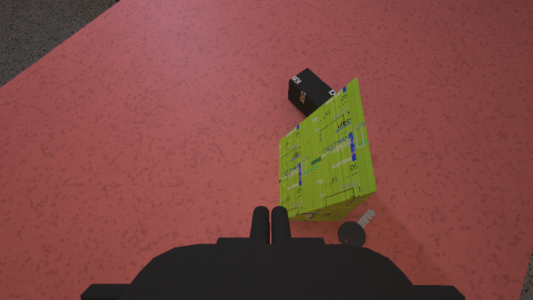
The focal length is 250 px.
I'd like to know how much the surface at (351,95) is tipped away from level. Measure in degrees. 61
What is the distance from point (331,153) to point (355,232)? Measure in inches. 4
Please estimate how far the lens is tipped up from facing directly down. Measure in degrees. 25
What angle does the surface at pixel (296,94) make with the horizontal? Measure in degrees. 90
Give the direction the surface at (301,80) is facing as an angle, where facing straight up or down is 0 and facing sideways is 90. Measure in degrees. 0
